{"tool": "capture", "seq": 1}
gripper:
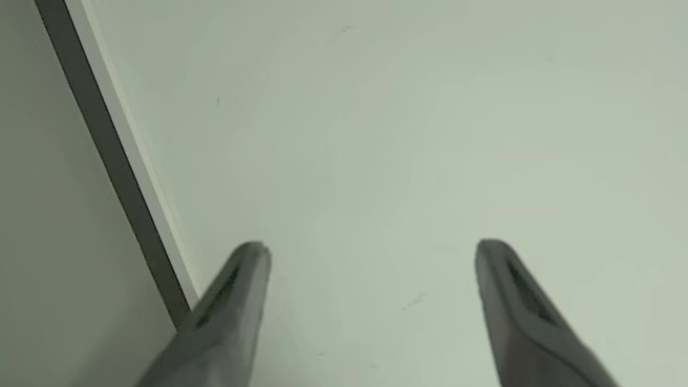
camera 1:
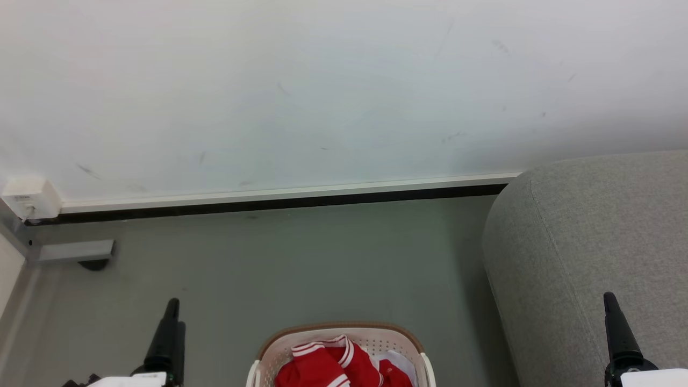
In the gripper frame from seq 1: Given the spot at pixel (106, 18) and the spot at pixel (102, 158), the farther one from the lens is the spot at pixel (102, 158).
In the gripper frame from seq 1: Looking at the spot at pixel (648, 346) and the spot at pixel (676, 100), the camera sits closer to the spot at pixel (676, 100).
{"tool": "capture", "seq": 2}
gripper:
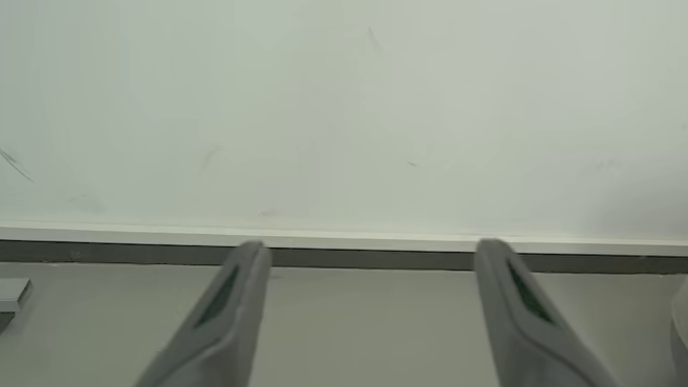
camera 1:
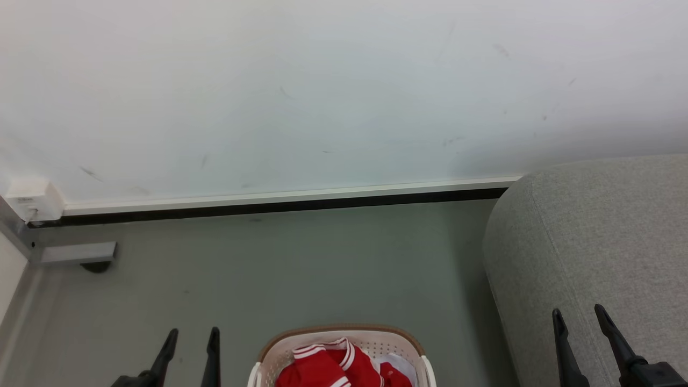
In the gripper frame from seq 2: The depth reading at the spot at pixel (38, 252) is 77.8 centimeters.
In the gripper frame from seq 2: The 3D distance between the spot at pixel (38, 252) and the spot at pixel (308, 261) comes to 41.0 centimeters.
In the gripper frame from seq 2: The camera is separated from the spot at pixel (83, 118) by 68.2 centimeters.
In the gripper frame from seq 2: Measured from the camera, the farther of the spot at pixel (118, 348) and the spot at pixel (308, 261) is the spot at pixel (308, 261).
